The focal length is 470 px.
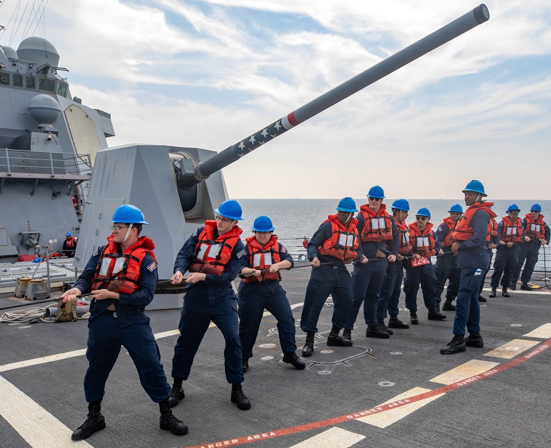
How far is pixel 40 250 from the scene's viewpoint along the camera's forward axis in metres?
13.5

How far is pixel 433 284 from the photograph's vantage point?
758 centimetres

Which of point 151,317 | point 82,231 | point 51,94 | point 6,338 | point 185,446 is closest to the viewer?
point 185,446

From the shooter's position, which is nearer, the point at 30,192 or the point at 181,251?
the point at 181,251

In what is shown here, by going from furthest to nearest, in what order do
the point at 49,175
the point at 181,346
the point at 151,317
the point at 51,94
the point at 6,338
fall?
the point at 51,94
the point at 49,175
the point at 151,317
the point at 6,338
the point at 181,346

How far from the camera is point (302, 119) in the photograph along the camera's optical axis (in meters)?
6.46

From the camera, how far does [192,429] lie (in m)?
3.54

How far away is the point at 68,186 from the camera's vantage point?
14867mm

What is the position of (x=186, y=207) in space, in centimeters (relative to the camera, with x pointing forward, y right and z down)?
(881, -168, -31)

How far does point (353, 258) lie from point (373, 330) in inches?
49.3

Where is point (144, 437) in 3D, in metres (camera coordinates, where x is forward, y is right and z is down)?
(3.43, -0.96, 1.57)

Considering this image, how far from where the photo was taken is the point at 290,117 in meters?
6.57

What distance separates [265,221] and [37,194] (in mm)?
11756

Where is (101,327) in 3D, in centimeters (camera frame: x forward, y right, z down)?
(341, -127, 76)

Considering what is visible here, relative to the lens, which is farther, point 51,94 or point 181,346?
point 51,94

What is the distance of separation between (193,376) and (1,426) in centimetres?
171

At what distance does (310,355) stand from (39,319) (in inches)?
184

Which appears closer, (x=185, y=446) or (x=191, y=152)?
(x=185, y=446)

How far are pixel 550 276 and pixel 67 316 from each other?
1207cm

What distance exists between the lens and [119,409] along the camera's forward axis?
394 cm

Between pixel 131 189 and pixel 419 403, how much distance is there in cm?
600

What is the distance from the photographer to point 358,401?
3967 millimetres

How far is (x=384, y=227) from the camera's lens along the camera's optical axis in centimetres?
635
